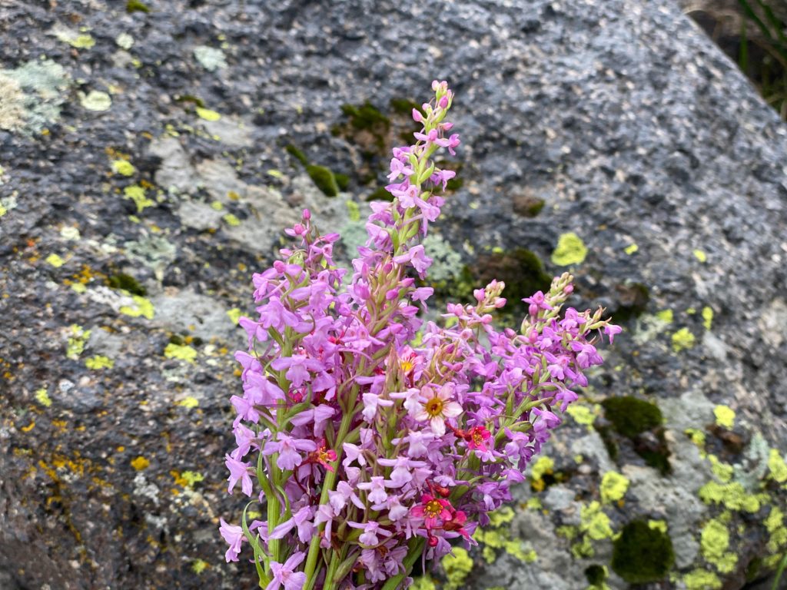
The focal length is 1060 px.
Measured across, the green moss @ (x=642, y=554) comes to 0.030m.
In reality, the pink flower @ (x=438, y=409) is 0.015m wide.
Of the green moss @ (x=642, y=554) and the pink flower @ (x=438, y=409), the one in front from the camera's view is the pink flower.
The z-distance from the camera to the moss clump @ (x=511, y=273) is 0.565m.
